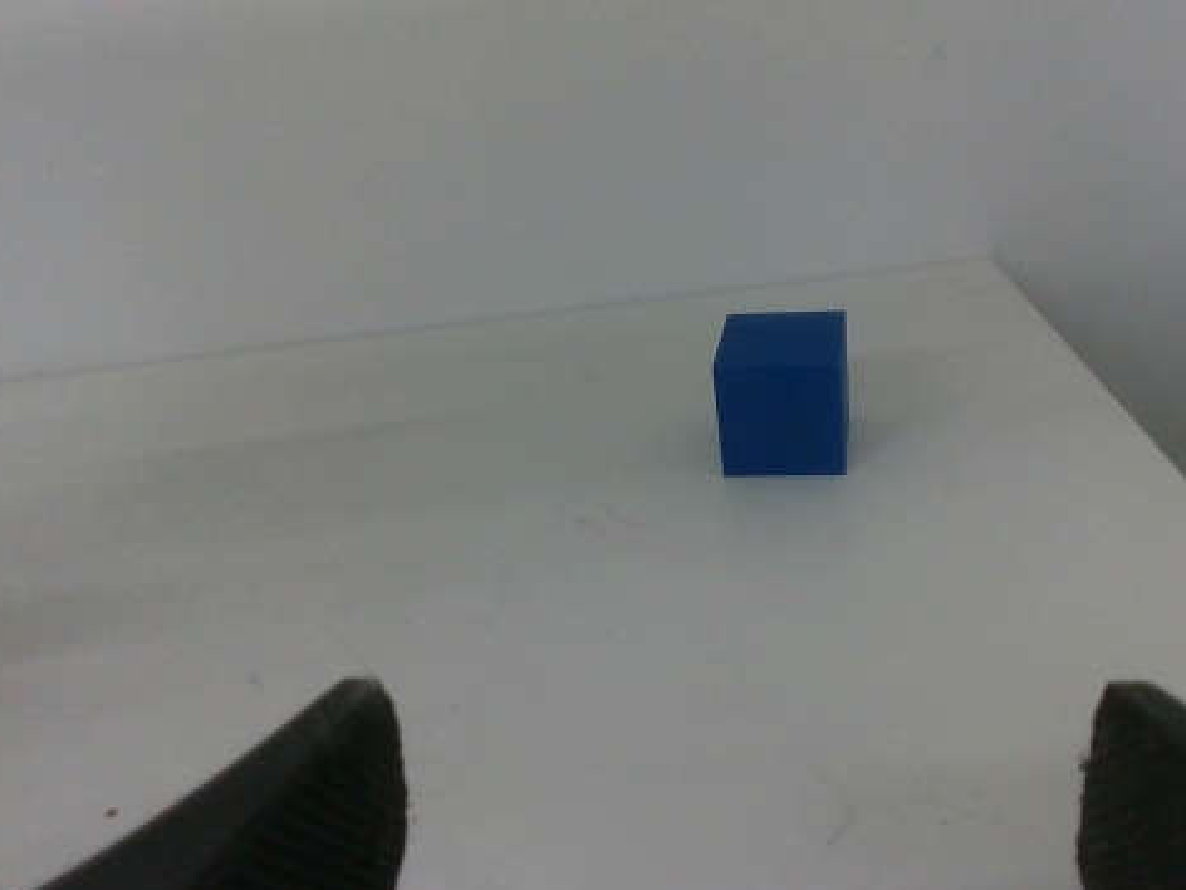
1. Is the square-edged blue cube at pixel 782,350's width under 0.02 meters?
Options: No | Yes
No
